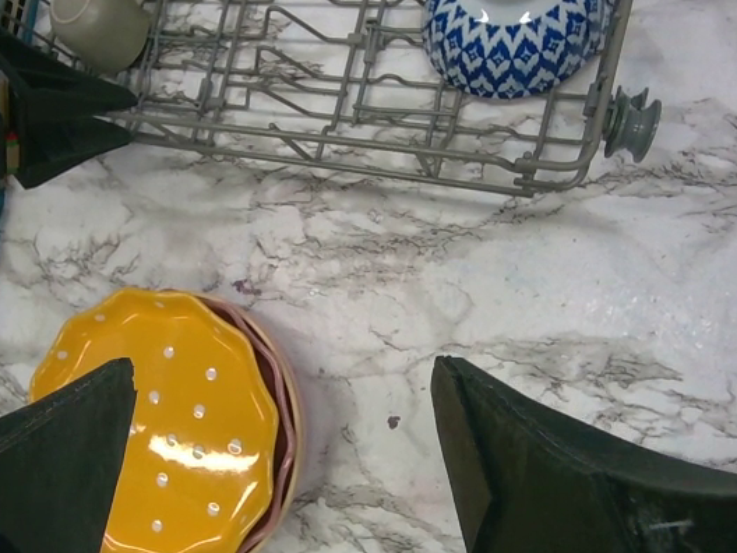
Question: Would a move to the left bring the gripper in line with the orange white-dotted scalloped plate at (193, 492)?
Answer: yes

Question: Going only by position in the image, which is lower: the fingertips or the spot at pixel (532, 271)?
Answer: the fingertips

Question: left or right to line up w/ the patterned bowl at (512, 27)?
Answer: right

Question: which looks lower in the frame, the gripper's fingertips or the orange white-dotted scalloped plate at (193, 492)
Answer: the orange white-dotted scalloped plate at (193, 492)

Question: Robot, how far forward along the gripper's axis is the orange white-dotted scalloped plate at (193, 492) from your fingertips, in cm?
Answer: 5.5 cm

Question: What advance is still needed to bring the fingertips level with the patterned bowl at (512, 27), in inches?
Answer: 9.4 in

